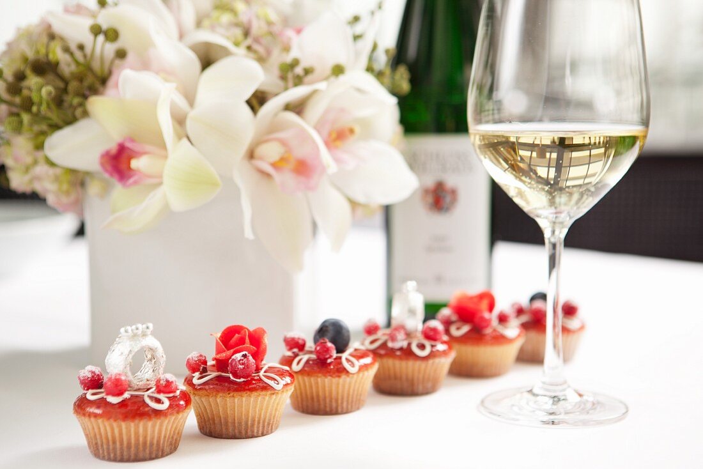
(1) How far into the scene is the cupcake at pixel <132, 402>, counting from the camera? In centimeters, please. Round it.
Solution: 54 centimeters.
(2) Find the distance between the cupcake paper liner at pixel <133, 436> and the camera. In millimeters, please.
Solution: 536 millimeters.
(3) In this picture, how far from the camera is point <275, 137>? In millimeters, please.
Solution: 659 millimeters.
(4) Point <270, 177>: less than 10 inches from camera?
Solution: Nope.
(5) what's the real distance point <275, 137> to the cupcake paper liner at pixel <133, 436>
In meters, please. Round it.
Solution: 0.20 meters.
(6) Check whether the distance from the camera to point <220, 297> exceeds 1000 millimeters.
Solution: Nope.
